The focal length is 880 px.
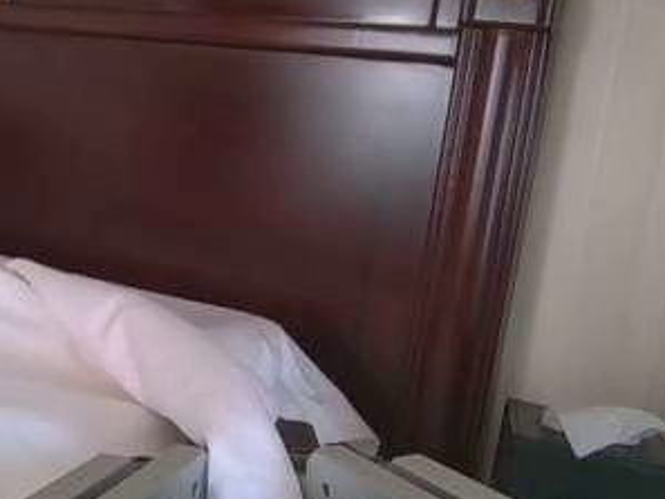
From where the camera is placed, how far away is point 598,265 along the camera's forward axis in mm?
909

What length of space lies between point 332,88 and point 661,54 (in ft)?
1.048

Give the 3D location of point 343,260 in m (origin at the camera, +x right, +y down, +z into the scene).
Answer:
(0.009, 0.012, 0.957)

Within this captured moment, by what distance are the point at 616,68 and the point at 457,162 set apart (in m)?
0.179

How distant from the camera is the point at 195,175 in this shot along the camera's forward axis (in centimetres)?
102.4

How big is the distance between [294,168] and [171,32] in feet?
0.760

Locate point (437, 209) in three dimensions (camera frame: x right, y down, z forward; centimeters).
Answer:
(10.2, -4.0, 89.9)

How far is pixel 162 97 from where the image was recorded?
1.034 m

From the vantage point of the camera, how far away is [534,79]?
85.8 centimetres

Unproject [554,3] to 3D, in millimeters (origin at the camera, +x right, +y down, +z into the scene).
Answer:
(203, -230, 850)

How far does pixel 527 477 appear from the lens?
64.9 cm

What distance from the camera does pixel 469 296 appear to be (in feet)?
2.891

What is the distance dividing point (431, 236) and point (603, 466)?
1.075 feet

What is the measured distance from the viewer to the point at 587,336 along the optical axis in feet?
3.000

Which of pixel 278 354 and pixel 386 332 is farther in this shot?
pixel 386 332

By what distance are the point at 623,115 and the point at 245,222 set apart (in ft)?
1.333

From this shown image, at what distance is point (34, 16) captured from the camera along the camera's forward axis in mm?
1100

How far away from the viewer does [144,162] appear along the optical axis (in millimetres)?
1049

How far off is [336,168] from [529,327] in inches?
10.11
